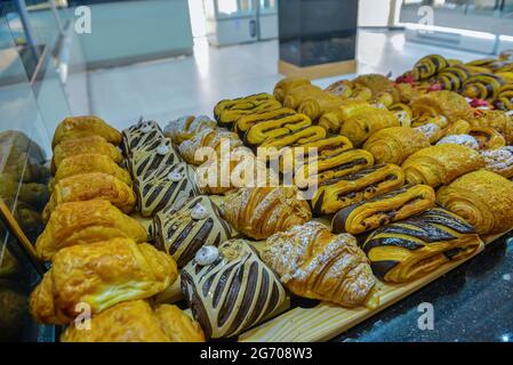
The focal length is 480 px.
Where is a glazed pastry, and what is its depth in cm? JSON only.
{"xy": [99, 278], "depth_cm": 39.0}
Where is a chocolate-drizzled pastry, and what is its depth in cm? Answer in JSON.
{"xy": [419, 245], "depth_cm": 44.5}
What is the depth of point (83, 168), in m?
0.548
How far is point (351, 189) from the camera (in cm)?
52.3
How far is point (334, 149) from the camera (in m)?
0.593
